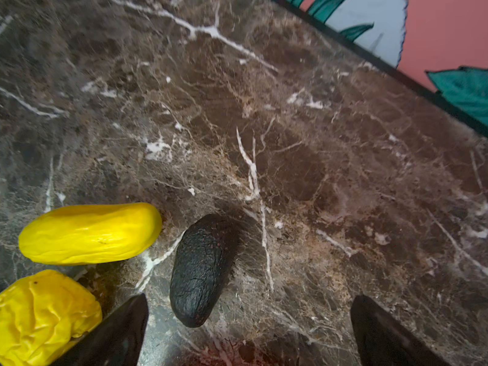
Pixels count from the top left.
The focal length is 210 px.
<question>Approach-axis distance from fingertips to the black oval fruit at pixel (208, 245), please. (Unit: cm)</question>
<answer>7.4 centimetres.</answer>
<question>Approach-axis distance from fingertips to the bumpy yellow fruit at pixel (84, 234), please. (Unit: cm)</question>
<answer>7.0 centimetres.</answer>
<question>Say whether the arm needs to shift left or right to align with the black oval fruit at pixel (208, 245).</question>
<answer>Left.</answer>
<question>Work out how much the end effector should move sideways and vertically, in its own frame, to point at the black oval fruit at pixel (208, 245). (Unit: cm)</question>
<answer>3.4 centimetres to the left, then 3.3 centimetres down.</answer>
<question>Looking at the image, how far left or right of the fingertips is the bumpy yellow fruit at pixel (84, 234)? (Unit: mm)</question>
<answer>134 millimetres to the left.</answer>
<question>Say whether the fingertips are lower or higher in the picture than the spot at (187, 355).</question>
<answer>Higher.</answer>
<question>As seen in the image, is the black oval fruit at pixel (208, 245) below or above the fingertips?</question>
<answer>Above.</answer>
